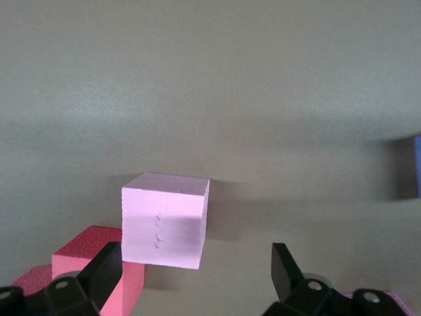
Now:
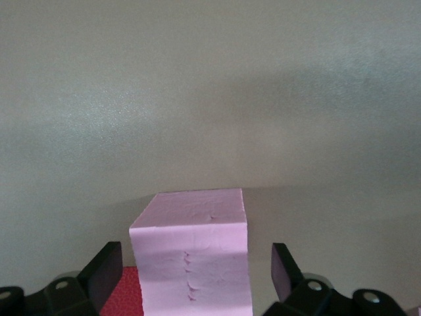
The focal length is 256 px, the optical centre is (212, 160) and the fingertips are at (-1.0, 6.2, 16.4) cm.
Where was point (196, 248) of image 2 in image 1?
[166, 209]
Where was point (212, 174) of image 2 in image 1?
[189, 164]
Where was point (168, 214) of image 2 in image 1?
[151, 184]
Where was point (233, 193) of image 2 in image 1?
[202, 181]
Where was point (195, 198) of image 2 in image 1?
[173, 179]
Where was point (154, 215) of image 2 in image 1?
[141, 183]
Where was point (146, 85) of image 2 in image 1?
[152, 89]
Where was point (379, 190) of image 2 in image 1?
[312, 198]
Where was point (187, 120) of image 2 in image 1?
[177, 121]
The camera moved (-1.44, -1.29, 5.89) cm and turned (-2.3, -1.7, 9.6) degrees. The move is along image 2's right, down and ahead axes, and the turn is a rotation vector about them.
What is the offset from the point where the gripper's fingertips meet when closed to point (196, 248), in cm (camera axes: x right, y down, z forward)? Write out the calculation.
In image 1: (166, 209)
Lens distortion: small
With the camera's turn undone = (166, 209) rotated by (2.3, 1.7, -9.6) degrees = (182, 205)
Shift in y = 205 - 248 = -43 px
Pixels from centre = 205 - 160 = 45 px
Depth = (focal length * move down - pixels from centre * move ahead) / shift = (256 * (-1.29) - 45 * 5.89) / (-43) = (-330.24 - 265.05) / (-43) = -595.29 / (-43) = 13.8 cm
Right of the camera = (x - centre x) * depth / focal length = (196 - 212) * 13.8 / 256 = -0.9 cm
Down from the camera = (y - centre y) * depth / focal length = (248 - 160) * 13.8 / 256 = 4.7 cm
From the fingertips = (right, down, depth) - fingertips = (-0.9, 4.7, 13.8) - (-1.0, 6.2, 16.4) = (0.1, -1.5, -2.6) cm
Is that point where the fingertips would close? maybe
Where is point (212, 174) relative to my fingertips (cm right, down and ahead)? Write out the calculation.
In image 1: (189, 164)
Lens distortion: small
With the camera's turn undone = (189, 164) rotated by (2.3, 1.7, -9.6) degrees = (197, 157)
Shift in y = 157 - 174 = -17 px
Pixels from centre = 157 - 160 = -3 px
Depth = (focal length * move down - pixels from centre * move ahead) / shift = (256 * (-1.29) - (-3) * 5.89) / (-17) = (-330.24 - (-17.67)) / (-17) = -312.57 / (-17) = 18.4 cm
Right of the camera = (x - centre x) * depth / focal length = (212 - 212) * 18.4 / 256 = 0.0 cm
Down from the camera = (y - centre y) * depth / focal length = (174 - 160) * 18.4 / 256 = 1.0 cm
From the fingertips = (right, down, depth) - fingertips = (0.0, 1.0, 18.4) - (-1.0, 6.2, 16.4) = (1.0, -5.2, 2.0) cm
Is that point where the fingertips would close? no
